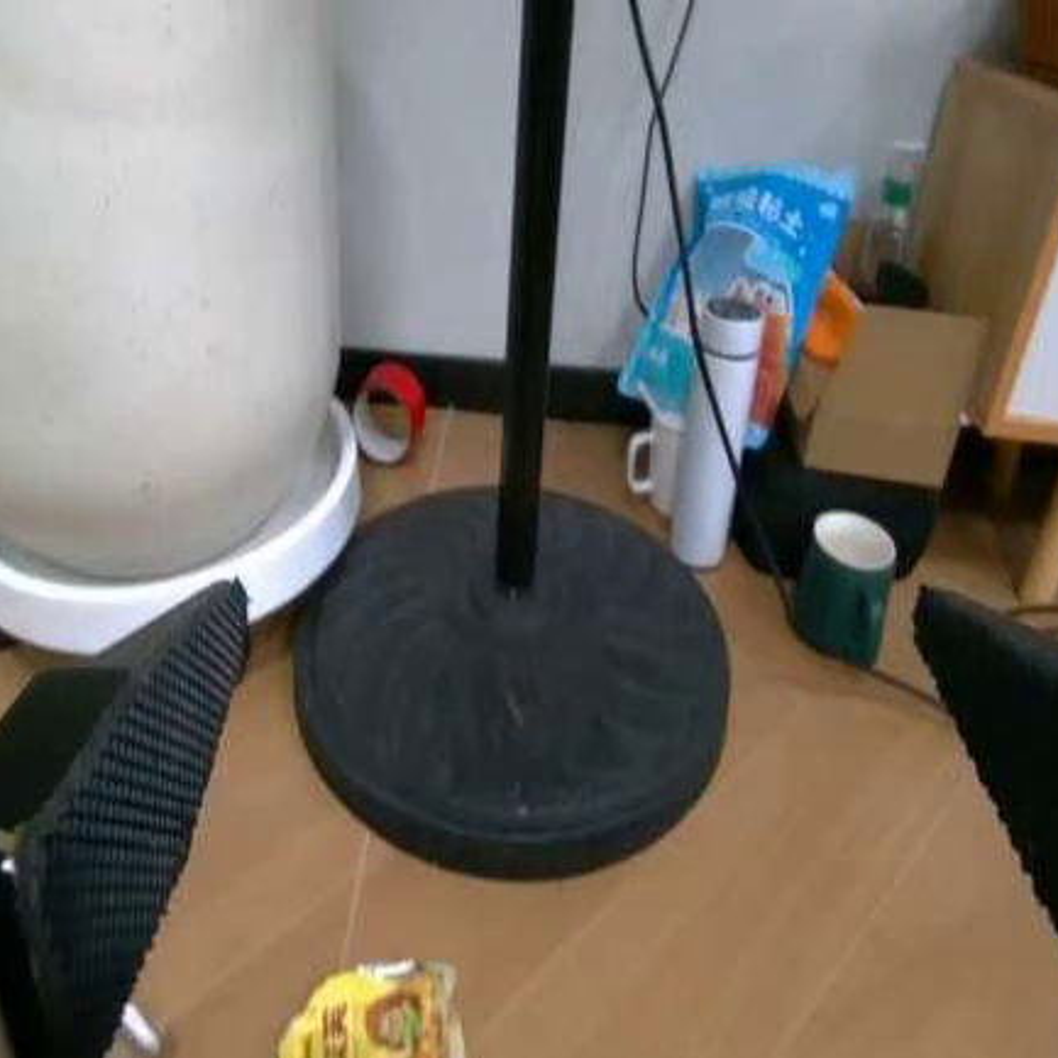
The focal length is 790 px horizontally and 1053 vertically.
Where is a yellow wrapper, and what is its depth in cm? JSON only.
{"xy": [375, 1039], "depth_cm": 54.2}
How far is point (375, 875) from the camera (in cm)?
63.8
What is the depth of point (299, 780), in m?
0.70
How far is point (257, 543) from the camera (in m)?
0.74
